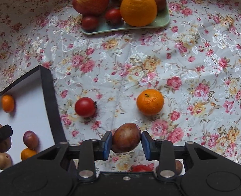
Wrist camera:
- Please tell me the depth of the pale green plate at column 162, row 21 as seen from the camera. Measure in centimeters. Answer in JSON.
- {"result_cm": 23.4}
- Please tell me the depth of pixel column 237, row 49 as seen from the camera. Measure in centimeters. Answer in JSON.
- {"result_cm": 19.9}
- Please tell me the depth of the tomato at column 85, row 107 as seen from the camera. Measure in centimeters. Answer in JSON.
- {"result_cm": 21.2}
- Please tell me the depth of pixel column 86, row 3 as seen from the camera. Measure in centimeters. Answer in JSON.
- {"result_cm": 20.9}
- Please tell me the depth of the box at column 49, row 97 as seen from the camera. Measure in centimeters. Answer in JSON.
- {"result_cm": 22.7}
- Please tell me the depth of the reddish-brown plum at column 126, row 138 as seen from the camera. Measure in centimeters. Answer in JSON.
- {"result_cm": 12.3}
